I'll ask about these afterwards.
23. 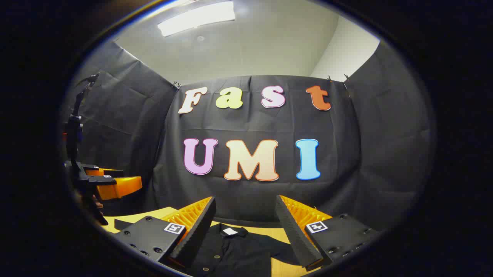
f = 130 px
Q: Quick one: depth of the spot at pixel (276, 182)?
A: 76.5 cm.
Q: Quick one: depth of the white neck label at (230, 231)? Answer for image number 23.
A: 51.4 cm.
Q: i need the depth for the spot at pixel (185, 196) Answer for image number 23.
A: 82.9 cm.
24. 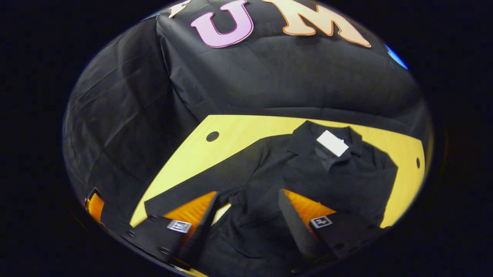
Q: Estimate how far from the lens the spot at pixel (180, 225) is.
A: 6.3 cm.
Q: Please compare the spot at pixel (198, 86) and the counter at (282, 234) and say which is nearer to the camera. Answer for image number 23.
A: The counter at (282, 234).
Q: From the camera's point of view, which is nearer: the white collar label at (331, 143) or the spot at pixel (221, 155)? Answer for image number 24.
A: The white collar label at (331, 143).
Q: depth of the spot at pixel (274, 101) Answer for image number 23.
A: 90.5 cm.
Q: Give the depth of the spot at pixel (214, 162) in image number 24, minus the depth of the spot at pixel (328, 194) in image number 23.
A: -32.8 cm.
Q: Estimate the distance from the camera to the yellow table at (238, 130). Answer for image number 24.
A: 40.1 cm.
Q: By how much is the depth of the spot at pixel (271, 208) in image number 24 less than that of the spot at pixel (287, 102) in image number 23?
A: 66.0 cm.
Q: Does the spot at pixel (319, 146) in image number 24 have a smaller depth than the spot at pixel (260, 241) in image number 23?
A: Yes.
